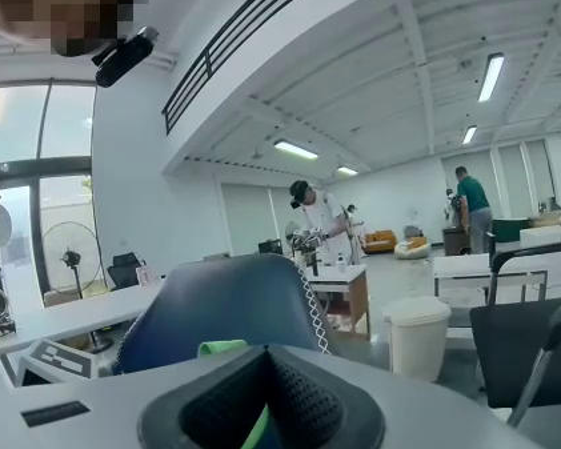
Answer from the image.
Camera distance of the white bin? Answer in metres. 0.74
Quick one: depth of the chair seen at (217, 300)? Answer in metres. 0.27
